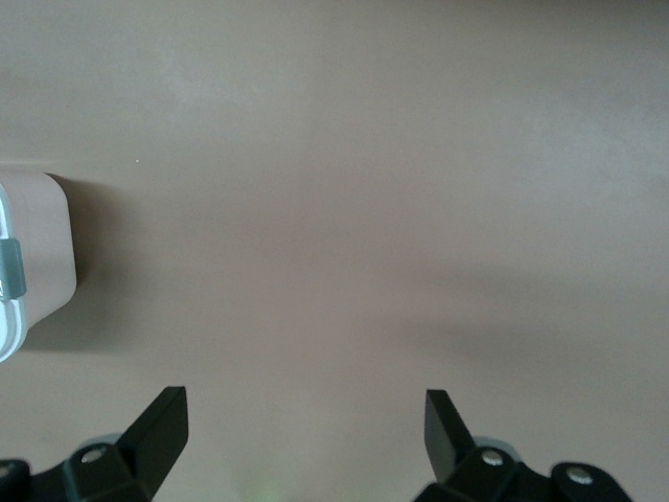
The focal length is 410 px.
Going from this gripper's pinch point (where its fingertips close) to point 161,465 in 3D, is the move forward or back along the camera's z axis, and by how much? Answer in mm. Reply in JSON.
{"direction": "back", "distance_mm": 32}

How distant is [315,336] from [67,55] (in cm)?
49.5

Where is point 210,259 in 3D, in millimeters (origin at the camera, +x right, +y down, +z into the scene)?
(-178, 10, 570)

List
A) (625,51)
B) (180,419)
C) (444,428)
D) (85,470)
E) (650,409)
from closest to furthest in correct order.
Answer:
(85,470), (444,428), (180,419), (625,51), (650,409)

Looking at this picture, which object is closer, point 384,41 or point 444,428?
point 444,428

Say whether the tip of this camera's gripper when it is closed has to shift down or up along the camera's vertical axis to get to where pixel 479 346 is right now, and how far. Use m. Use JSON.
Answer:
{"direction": "down", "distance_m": 0.078}

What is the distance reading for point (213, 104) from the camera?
0.523m

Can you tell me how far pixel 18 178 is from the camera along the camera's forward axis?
18.29 inches

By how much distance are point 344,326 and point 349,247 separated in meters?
0.118

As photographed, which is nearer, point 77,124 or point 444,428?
point 444,428

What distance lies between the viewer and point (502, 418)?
0.616 m

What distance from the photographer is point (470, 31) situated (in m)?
0.498

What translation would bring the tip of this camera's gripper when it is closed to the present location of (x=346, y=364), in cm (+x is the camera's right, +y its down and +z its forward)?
(2.5, 10.7, 43.8)

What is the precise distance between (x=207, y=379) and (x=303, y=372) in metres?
0.147

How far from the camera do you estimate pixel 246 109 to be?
524 mm

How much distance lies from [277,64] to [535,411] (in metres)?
0.621

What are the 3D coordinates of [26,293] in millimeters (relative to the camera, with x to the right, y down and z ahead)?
(-354, 46, 457)

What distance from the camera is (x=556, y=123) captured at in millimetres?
520

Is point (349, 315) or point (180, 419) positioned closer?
point (180, 419)

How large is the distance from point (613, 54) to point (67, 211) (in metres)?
0.735

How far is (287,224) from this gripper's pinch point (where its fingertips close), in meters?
0.409

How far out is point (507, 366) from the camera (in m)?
0.597

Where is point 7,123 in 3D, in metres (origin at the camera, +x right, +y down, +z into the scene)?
(-0.438, -0.171, 0.534)

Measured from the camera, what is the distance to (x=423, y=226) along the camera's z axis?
0.554 m

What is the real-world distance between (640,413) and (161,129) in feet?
2.651

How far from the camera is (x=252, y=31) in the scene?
503mm

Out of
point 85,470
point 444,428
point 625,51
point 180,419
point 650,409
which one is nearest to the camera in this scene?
point 85,470
